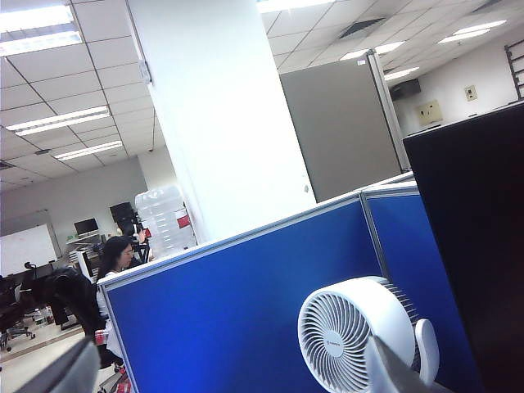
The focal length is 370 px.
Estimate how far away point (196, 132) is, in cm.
201.1
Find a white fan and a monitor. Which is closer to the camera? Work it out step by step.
White fan: pixel (348, 311), depth ≈ 65.6 cm
Monitor: pixel (84, 227), depth ≈ 493.7 cm
Compare the depths: 65.6 < 493.7
Closer: white fan
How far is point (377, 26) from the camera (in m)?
4.734
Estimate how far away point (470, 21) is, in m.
5.419
